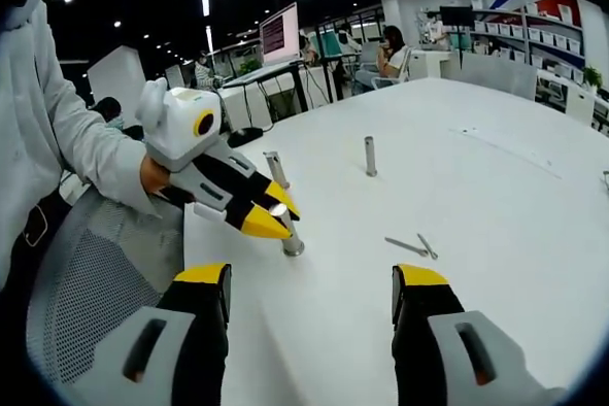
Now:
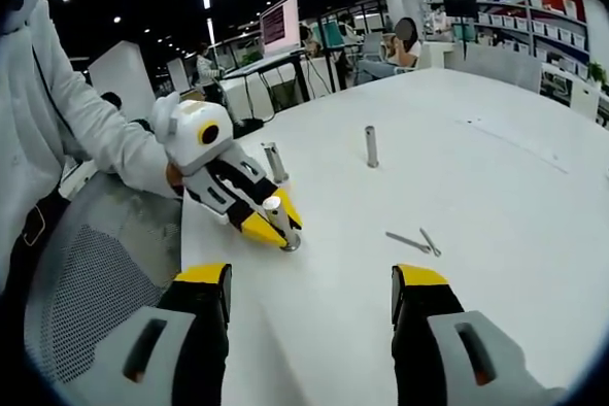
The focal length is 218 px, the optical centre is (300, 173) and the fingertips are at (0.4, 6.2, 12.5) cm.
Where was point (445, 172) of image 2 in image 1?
[441, 180]
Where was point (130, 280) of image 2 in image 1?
[130, 283]
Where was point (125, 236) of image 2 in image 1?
[124, 242]
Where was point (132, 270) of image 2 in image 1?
[131, 275]
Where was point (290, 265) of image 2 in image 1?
[289, 267]
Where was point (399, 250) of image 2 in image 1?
[397, 255]
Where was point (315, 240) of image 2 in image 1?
[315, 245]
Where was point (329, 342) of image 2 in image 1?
[330, 344]
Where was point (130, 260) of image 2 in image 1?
[129, 265]
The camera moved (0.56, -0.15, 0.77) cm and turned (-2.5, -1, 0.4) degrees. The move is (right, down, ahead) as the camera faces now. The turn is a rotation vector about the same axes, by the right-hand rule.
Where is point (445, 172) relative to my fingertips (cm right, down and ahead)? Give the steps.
In image 1: (441, 180)
Lens distortion: too large to triangulate
Depth by eye ≈ 26.5 cm
Right of the camera ≈ 20.9 cm
Down from the camera ≈ -0.2 cm
Offset = (right, down, depth) - fingertips = (20.9, -0.2, 26.5) - (0.4, 6.2, 12.5) = (20.5, -6.4, 14.0) cm
Between the fingers? no
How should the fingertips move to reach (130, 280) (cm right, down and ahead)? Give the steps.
In image 1: (130, 283)
Lens distortion: too large to triangulate
Depth by eye ≈ 17.9 cm
Right of the camera ≈ -20.7 cm
Down from the camera ≈ 13.0 cm
Offset = (right, down, depth) - fingertips = (-20.7, 13.0, 17.9) - (0.4, 6.2, 12.5) = (-21.1, 6.8, 5.4) cm
Between the fingers? no
